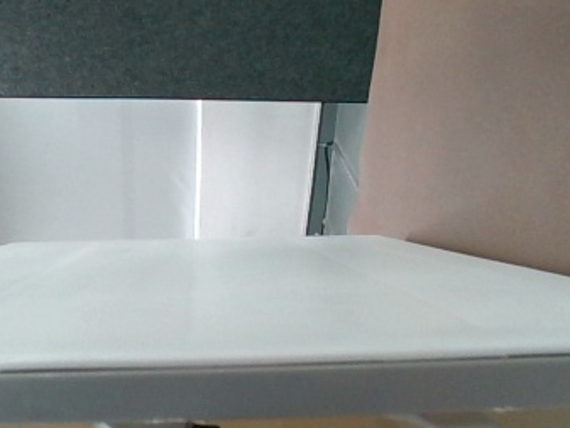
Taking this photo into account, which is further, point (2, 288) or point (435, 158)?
point (435, 158)

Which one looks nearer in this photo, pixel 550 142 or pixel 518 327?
pixel 518 327

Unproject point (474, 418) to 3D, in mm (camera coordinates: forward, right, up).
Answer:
(141, 39, -43)

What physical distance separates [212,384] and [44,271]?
0.181m

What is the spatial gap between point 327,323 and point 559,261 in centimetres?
16.3

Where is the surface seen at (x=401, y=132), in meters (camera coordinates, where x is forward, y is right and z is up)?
(0.495, 0.084, 0.059)

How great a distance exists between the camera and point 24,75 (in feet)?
8.217

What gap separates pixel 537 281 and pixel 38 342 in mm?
173

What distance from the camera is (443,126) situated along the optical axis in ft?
1.373

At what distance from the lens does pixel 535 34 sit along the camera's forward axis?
1.027 feet

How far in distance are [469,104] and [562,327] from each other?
245 mm

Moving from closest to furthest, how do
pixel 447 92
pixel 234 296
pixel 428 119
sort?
pixel 234 296 → pixel 447 92 → pixel 428 119

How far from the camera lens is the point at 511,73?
0.335m

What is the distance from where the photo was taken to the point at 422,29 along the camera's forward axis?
46.1cm

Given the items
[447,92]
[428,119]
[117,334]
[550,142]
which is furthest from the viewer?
[428,119]

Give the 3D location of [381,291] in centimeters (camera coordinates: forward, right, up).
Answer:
(21.9, 3.1, -2.6)

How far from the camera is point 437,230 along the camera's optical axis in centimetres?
42.2

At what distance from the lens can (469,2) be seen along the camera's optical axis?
38.5 centimetres

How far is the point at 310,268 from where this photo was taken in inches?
11.54

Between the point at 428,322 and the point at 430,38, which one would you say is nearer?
the point at 428,322

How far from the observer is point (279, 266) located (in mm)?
302

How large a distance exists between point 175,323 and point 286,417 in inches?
1.80

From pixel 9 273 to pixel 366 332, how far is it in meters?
0.184
